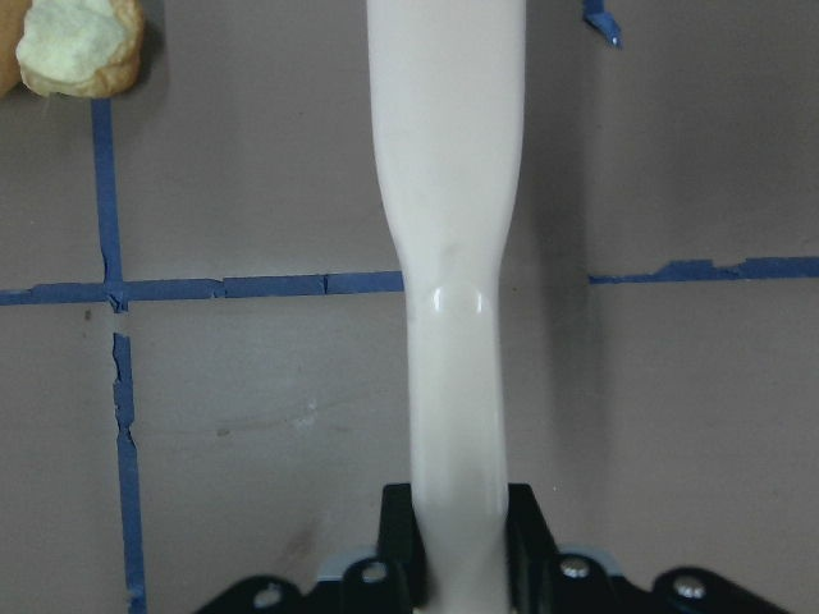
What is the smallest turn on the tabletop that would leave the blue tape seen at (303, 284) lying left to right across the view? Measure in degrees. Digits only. 2
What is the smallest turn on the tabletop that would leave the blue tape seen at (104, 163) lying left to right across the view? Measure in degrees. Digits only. 86
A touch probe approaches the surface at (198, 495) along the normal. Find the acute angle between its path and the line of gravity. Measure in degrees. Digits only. 0
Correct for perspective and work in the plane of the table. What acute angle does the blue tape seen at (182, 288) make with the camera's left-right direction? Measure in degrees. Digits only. 0
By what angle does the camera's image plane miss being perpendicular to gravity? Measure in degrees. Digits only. 4
